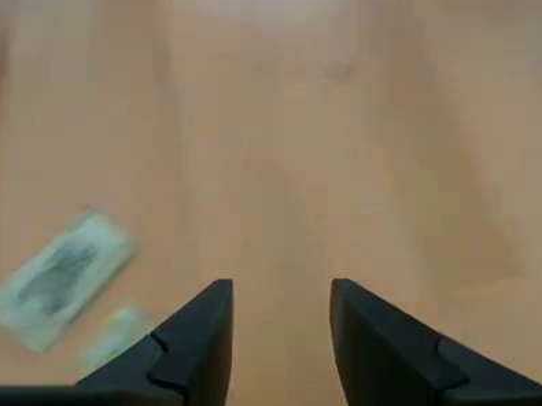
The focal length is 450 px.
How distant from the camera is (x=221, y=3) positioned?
0.857 ft

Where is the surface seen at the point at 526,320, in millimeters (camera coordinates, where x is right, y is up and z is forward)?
(108, -50, 192)

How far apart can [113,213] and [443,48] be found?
194mm

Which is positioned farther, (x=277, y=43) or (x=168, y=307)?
(x=277, y=43)

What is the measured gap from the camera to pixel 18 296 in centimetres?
18.6

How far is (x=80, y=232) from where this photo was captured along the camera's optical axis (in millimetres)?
199

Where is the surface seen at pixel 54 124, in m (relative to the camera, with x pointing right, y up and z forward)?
(-0.112, 0.041, 0.224)

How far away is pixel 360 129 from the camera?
8.89 inches

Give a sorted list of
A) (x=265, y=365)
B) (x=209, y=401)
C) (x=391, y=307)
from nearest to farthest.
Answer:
(x=209, y=401), (x=391, y=307), (x=265, y=365)

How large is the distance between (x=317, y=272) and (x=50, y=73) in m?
0.178

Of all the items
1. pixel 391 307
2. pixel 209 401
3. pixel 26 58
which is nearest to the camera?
pixel 209 401

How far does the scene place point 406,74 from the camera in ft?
0.791

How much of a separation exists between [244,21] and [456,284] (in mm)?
178

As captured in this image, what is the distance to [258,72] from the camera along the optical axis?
0.241 metres

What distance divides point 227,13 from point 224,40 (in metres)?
0.020

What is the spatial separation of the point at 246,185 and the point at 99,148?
0.251 ft

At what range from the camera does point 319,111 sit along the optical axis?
23.0 cm

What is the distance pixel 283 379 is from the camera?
17.5 cm

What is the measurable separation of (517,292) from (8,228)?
0.231 meters

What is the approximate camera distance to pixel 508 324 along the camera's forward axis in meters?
0.191

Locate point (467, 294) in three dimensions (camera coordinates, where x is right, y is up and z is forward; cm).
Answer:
(8.4, -3.9, 19.4)

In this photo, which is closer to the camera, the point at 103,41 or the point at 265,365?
the point at 265,365

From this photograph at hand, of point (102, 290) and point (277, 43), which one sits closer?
point (102, 290)
